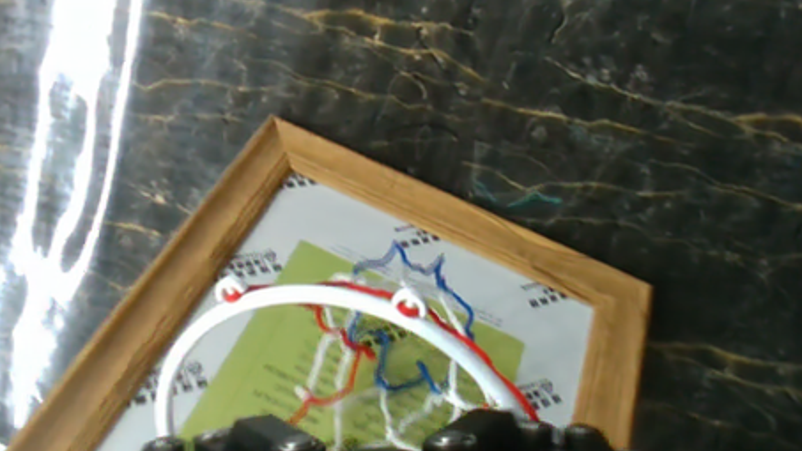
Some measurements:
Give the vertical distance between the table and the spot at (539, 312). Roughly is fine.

42 mm

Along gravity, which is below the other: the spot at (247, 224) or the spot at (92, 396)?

The spot at (247, 224)

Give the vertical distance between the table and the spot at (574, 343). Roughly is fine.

51 mm

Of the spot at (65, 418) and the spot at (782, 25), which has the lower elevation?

The spot at (782, 25)

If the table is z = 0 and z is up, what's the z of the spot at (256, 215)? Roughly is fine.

69 mm

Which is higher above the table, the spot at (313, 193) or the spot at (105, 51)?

The spot at (313, 193)

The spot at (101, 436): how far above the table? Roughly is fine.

204 mm

